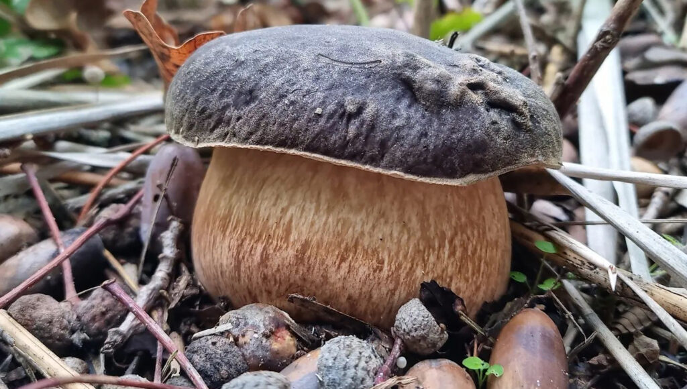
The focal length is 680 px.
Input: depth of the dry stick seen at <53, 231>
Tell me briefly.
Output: 183 millimetres from the camera.
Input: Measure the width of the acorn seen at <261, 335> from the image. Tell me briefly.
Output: Somewhere near 18 millimetres.
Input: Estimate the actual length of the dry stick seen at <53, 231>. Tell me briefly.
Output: I'd say 40 millimetres.
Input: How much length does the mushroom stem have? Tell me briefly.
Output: Around 75 millimetres long.
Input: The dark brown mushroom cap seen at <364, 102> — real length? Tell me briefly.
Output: Somewhere around 84 millimetres.
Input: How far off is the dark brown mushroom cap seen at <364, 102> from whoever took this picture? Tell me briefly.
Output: I'd estimate 142 millimetres.
